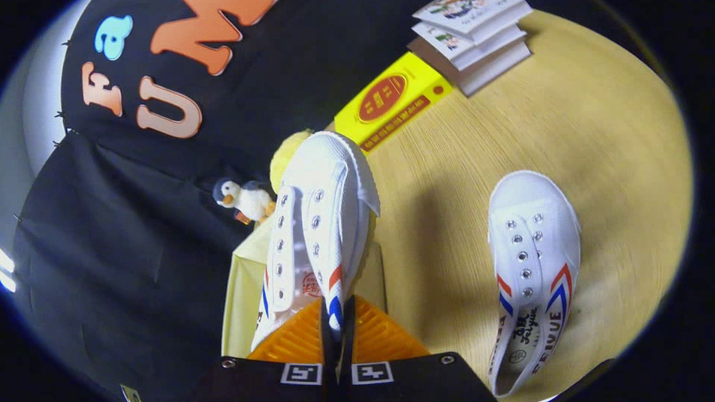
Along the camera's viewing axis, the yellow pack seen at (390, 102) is 16.8 inches out.
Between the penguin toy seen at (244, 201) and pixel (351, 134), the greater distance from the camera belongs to the penguin toy seen at (244, 201).
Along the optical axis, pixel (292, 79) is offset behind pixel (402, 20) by 6.0 inches.
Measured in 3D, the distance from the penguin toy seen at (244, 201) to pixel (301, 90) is 15.6 inches.
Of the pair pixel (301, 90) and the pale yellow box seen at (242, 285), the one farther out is pixel (301, 90).
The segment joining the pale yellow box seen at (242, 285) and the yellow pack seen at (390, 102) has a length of 17.8 inches.
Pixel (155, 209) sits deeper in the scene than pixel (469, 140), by 20.6 inches.
